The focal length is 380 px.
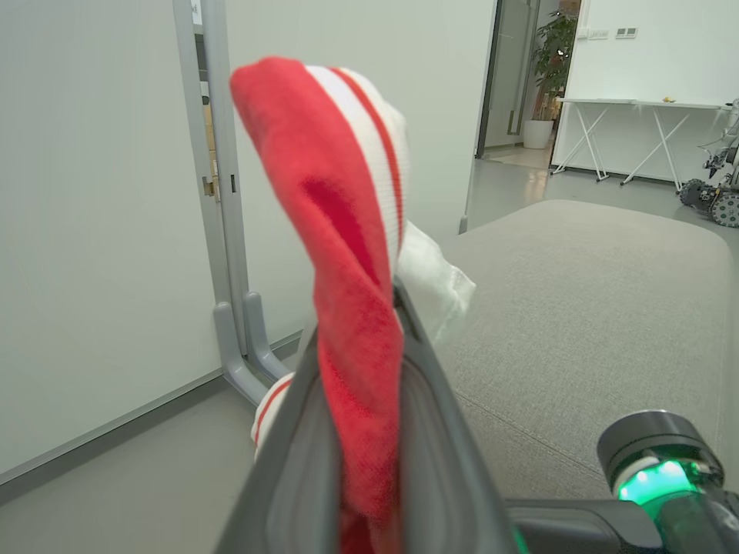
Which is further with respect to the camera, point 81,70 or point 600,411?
point 81,70

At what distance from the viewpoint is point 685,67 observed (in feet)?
9.52

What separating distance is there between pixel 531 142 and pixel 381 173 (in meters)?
5.42

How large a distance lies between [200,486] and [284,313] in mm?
440

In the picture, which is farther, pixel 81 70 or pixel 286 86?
pixel 81 70

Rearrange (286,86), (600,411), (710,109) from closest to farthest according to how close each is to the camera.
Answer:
(286,86), (600,411), (710,109)

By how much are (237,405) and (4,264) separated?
53.8cm

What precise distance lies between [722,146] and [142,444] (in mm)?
4103

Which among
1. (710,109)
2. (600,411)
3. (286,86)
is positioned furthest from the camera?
(710,109)

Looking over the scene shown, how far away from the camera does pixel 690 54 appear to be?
2.86m

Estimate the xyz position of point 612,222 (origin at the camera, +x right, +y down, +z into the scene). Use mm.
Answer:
(657, -147, 1019)

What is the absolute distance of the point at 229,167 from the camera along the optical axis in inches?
29.89

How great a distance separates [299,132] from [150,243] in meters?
0.73

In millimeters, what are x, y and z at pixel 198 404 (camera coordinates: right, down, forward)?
(-414, 310, 874)

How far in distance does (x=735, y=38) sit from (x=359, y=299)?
4.08 metres

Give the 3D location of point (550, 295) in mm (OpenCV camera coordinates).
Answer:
(297, 31, 615)

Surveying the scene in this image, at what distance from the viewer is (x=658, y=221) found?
106.1cm

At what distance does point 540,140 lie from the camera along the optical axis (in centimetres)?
473.6

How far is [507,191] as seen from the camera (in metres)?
3.05

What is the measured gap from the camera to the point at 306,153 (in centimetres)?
8.1

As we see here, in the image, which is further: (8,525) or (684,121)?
(684,121)

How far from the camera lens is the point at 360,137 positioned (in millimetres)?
87

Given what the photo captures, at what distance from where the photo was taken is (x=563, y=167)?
12.434 ft
